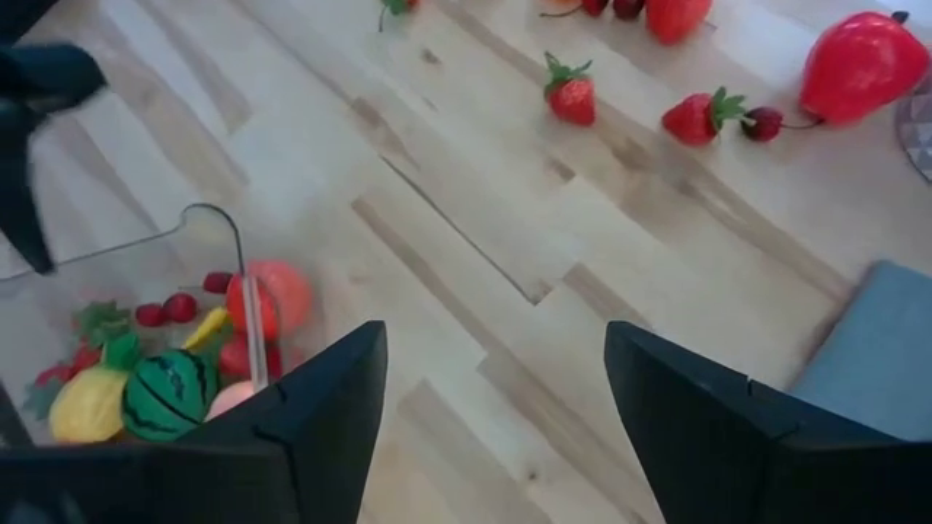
The produce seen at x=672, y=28: move left or right to align with the gripper?
(A) left
(B) right
=> A
Should the robot move its gripper left or right to line up with the glossy red apple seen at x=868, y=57?
(A) left
(B) right
=> B
From the camera's view, does the glossy red apple sit to the right or to the left of the strawberry seen at x=571, y=89?
(A) right
(B) left
=> A
